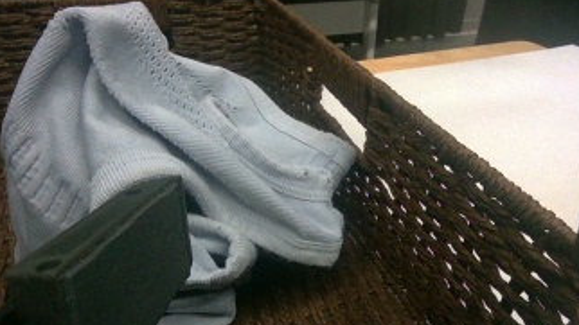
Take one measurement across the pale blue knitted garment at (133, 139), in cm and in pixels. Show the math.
Physical size ≈ 15.2 cm
Edge pixels: (3, 117), (344, 176)
Apparent size = √((344 - 3)² + (176 - 117)²) = 346 px
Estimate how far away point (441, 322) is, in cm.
19.4
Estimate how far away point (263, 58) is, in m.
0.396
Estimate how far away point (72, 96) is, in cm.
14.6
